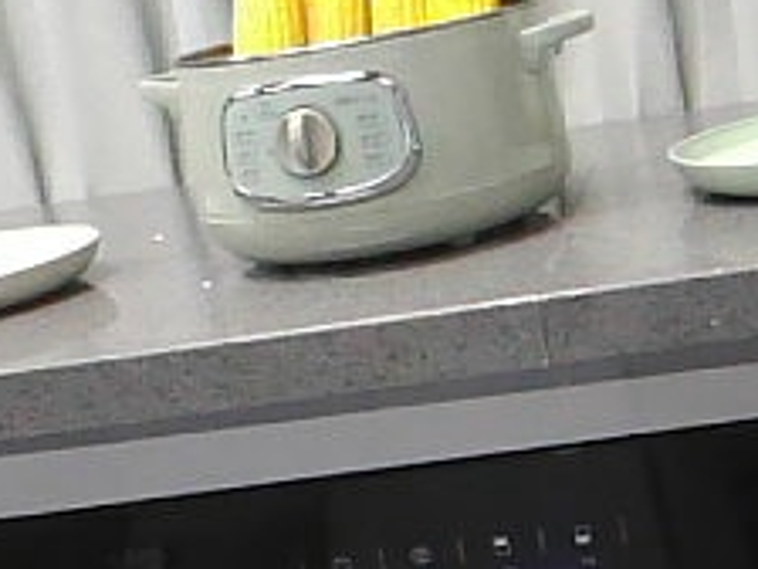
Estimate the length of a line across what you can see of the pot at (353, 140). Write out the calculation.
Real span ≈ 23.7 cm
Edges: (185, 169), (558, 107)
Span in pixels = sqrt((558 - 185)^2 + (169 - 107)^2) = 378 px
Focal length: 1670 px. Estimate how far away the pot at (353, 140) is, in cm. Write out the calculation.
Distance = focal length * real span / span in pixels = 1670 * 23.7 / 378 = 104.7 cm
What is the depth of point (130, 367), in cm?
91.8
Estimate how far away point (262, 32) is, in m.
1.104
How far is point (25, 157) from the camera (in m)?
1.555
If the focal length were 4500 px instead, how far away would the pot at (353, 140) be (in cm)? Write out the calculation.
Distance = focal length * real span / span in pixels = 4500 * 23.7 / 378 = 282.1 cm
